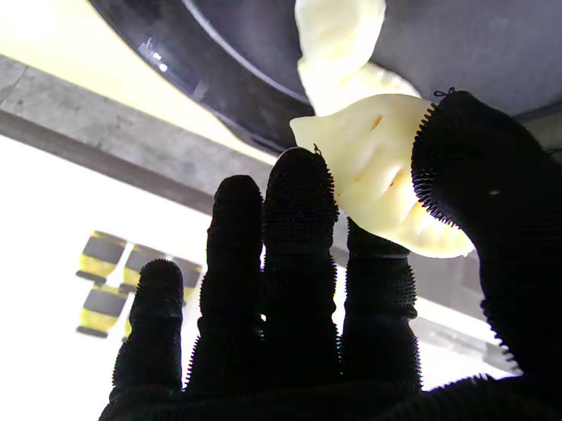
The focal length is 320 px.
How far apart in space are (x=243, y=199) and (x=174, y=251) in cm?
25.4

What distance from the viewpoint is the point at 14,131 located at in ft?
1.059

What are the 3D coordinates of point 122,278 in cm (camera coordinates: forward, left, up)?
(33.1, 15.8, -6.8)

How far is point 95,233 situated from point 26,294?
0.085m

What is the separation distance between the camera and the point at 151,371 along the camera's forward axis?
108 millimetres

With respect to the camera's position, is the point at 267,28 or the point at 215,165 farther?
the point at 215,165

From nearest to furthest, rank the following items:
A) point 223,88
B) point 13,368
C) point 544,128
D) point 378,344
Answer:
1. point 378,344
2. point 544,128
3. point 223,88
4. point 13,368

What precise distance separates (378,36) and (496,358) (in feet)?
1.879

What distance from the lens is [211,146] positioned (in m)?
0.384

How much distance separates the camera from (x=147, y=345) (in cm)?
11.4

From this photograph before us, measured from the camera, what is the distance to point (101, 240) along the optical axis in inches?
12.94

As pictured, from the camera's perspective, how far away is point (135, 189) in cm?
34.8

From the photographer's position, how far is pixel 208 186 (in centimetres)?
37.7

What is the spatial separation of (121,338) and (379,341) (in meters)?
0.310

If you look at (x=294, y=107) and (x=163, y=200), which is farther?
(x=163, y=200)

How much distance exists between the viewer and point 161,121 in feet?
1.205

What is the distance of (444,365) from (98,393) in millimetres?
450

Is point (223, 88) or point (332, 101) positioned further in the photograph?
point (223, 88)

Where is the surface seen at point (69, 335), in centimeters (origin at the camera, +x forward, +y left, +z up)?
(33.1, 20.9, -12.4)

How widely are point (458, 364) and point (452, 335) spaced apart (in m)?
0.045

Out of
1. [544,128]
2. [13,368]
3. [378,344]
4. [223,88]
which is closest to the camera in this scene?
[378,344]

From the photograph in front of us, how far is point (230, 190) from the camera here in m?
0.124

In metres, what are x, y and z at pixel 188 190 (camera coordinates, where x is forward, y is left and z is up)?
(0.367, 0.103, 0.022)
